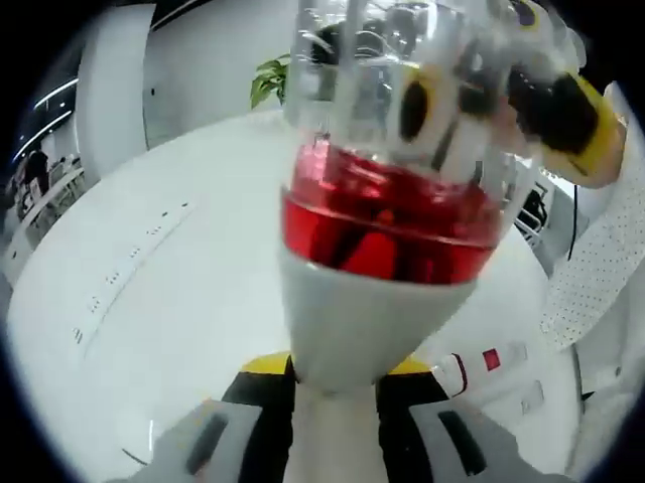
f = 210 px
Quick one: depth of the round white table located at (171,293)? Reply in plain English. The camera is separated from the round white table located at (171,293) by 143 mm.
how far is the round white table located at (171,293) from the potted plant located at (270,81) in real life
Reply in plain English. The straight-line distance between the potted plant located at (270,81) and the round white table located at (171,293) is 782 mm.
Can you measure the spot at (280,180) to the spot at (252,403)? Reply in plain English. The segment joining the spot at (280,180) and the spot at (252,403) has a length of 304 mm.
How far back from the lens is the spot at (280,180)? Reply in plain English. The spot at (280,180) lies at roughly 309 mm from the camera.
Check the photo: how much farther is the potted plant located at (270,81) than the spot at (271,303)? Reply in plain English. The potted plant located at (270,81) is more remote from the camera than the spot at (271,303) by 400 mm.
Need depth of the spot at (236,342) from the camera. Reply in plain English. The estimated depth of the spot at (236,342) from the camera is 127 mm.
depth check: the spot at (512,276) beyond the spot at (223,141)? Yes or no? no
